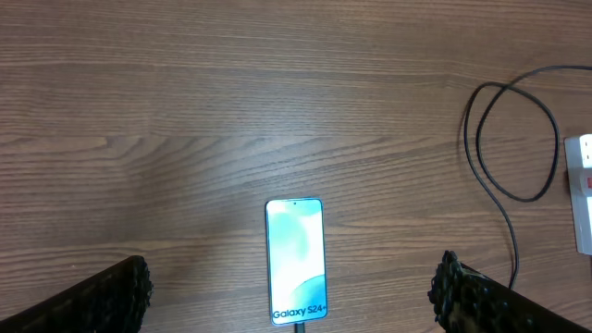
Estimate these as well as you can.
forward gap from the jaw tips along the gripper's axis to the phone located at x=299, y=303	7.8 in
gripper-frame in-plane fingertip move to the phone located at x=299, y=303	0.1 in to the right; 10.1 in down
